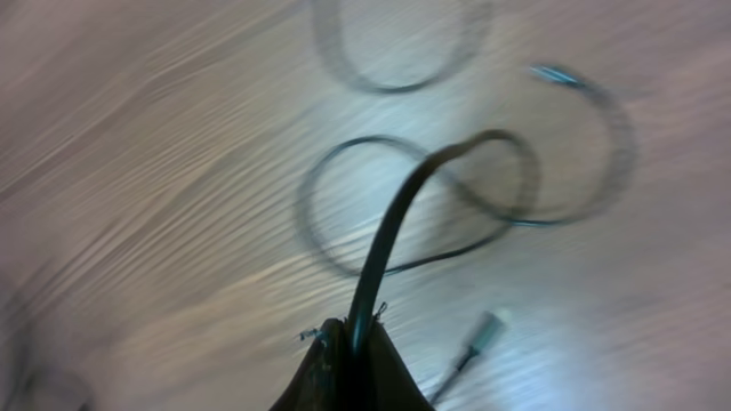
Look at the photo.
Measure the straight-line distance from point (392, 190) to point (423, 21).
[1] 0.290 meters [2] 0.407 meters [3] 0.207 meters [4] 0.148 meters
[4] 0.148 meters
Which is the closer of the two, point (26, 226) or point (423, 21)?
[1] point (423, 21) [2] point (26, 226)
[1] point (423, 21)
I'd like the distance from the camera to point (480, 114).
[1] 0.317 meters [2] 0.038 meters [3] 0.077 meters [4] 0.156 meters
[1] 0.317 meters
